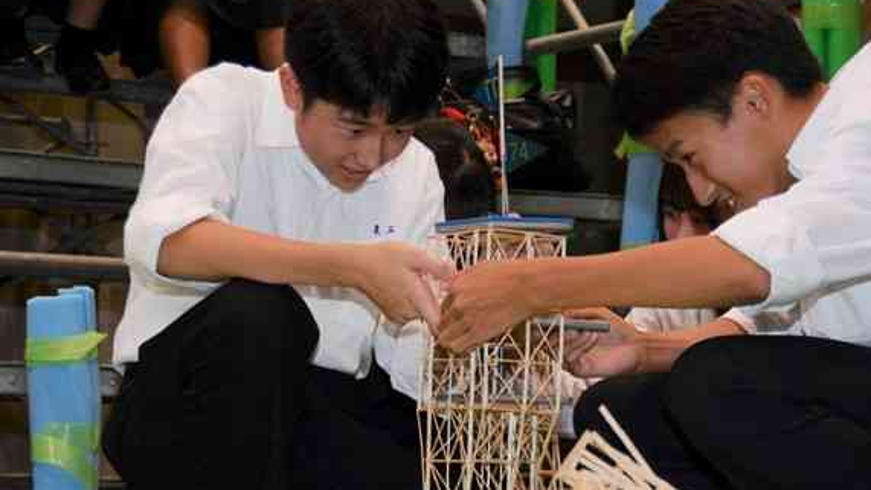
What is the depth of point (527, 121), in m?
3.605
